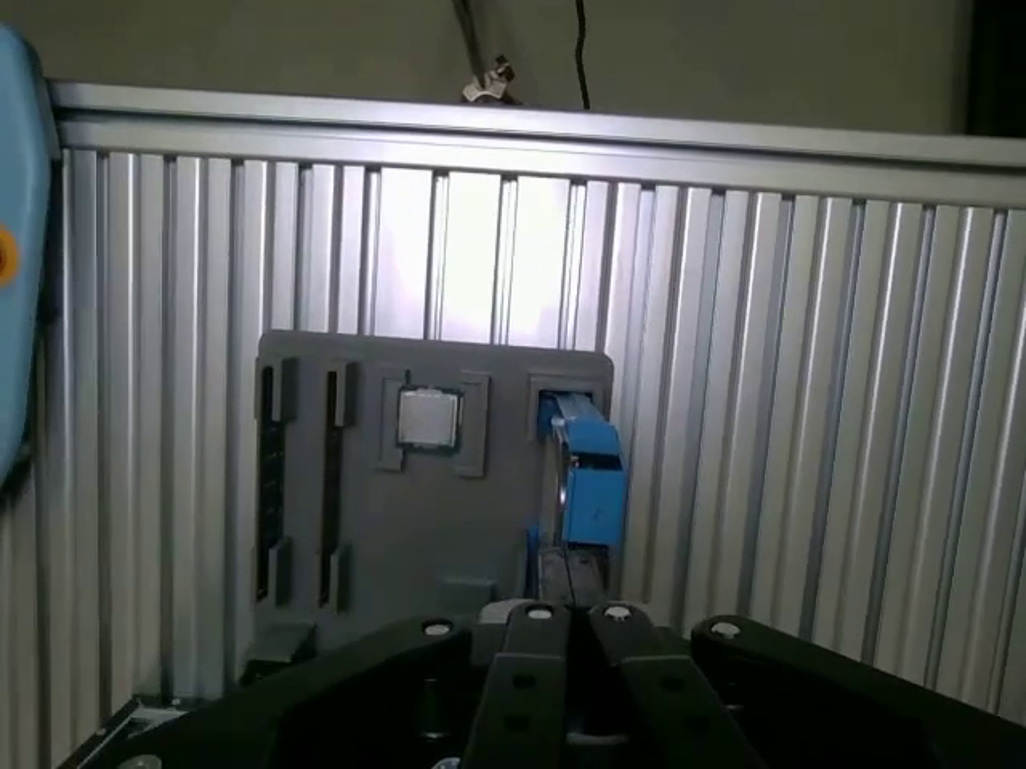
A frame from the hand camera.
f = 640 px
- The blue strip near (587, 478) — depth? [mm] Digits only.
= 215
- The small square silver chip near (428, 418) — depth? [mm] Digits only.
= 356
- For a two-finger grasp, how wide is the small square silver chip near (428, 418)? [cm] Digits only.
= 3.3
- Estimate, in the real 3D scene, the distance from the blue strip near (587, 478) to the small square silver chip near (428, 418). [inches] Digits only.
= 6.2
